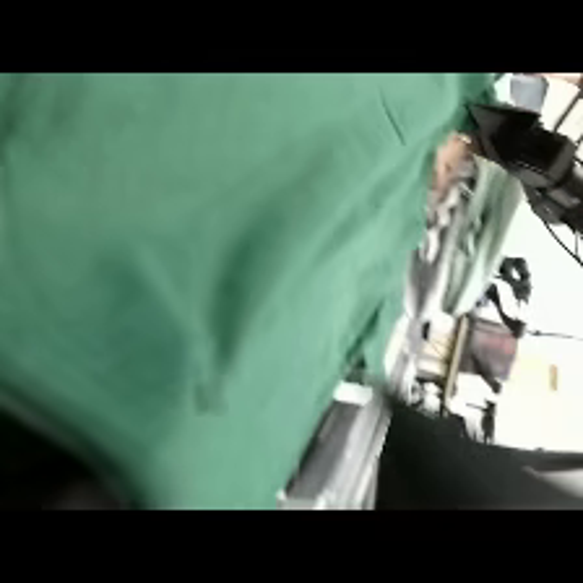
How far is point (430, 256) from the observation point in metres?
0.92

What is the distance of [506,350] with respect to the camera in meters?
3.16

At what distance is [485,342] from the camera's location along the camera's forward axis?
3165 mm

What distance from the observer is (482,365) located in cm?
326.3

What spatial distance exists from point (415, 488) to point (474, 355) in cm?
260.2

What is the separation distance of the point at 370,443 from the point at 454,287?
32.0 cm

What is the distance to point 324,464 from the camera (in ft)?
1.94

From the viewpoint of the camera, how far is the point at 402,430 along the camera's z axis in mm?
814

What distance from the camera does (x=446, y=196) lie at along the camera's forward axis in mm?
852

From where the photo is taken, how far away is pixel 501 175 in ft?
2.77

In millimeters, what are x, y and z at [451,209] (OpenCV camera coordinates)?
(249, -127, 864)

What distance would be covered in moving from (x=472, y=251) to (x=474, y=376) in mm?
2607

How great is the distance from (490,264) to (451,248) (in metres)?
0.08

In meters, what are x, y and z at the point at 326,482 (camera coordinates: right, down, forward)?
(0.051, 0.170, 0.582)

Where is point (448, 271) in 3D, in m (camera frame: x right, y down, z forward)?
(0.265, -0.044, 0.933)

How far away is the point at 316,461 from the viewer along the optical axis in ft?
1.92
